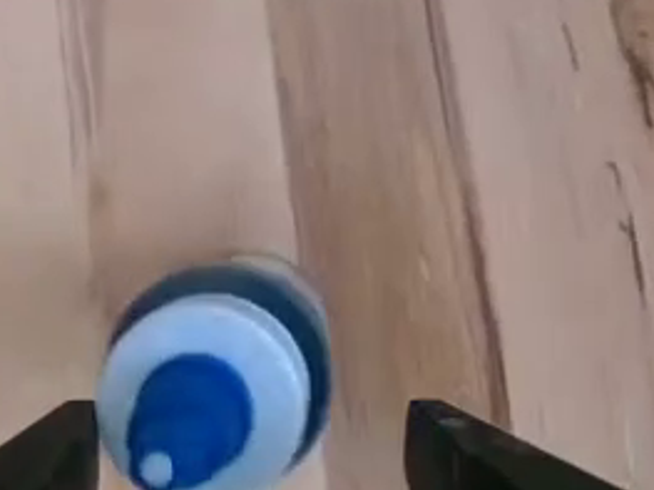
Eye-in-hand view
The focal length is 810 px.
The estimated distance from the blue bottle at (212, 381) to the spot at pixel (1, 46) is 13.6 centimeters.
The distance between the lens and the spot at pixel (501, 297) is 19.3 centimeters.
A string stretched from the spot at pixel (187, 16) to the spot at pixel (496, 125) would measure 7.5 centimeters.
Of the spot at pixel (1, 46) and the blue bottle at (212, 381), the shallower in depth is the blue bottle at (212, 381).
